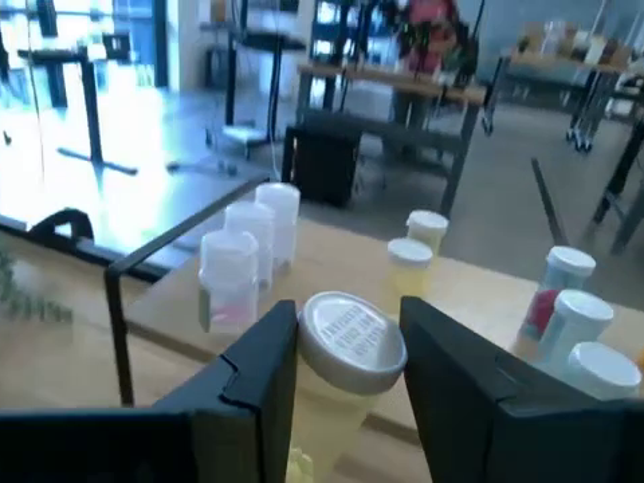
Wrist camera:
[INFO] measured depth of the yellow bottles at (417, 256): 25.1 cm.
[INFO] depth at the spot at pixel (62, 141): 344.2 cm.
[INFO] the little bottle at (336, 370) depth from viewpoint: 9.1 cm.
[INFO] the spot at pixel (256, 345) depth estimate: 7.8 cm.
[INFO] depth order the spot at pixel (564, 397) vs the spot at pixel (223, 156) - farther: The spot at pixel (223, 156).
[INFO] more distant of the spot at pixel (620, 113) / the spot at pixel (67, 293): The spot at pixel (620, 113).
